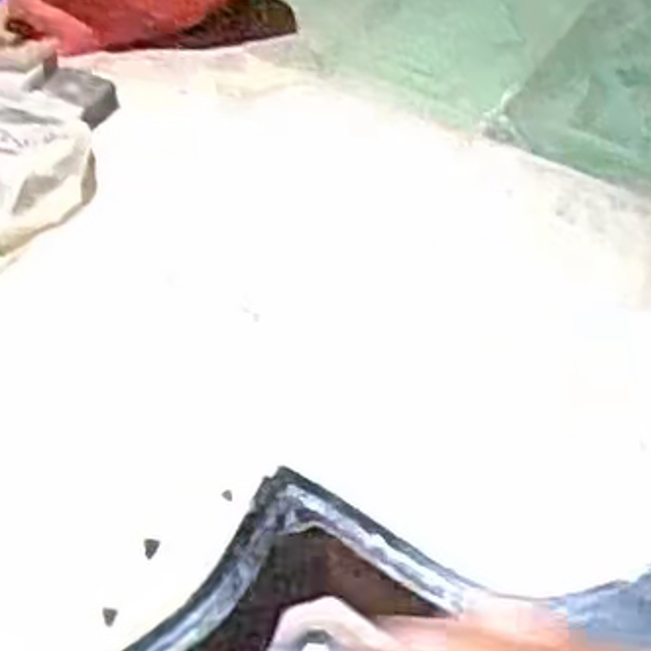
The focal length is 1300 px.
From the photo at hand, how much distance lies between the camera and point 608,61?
56.52 inches

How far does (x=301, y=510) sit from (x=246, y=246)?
2.723 feet

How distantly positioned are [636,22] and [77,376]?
0.76 meters

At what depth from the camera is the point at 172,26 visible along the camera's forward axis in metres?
1.38

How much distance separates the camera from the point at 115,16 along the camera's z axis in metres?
1.36

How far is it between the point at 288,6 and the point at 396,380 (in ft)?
1.49

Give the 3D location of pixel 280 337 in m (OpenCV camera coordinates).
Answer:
(-0.042, 0.011, 1.224)

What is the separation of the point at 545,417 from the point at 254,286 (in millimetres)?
299

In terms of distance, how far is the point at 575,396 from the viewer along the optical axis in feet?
3.90

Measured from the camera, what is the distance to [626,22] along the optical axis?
57.55 inches

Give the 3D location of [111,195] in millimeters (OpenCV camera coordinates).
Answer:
(-204, -124, 1250)

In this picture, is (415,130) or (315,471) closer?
(315,471)

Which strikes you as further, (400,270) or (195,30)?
(195,30)

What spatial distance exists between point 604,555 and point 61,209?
59.1cm

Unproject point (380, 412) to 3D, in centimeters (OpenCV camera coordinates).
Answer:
(5.1, 7.9, 120.2)

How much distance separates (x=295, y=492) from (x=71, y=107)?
2.948ft

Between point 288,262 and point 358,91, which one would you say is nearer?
point 288,262

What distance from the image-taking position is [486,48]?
1407mm

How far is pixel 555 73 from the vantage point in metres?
1.42

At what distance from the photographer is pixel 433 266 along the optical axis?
4.035 ft

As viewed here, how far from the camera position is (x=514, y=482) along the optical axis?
117.9 cm
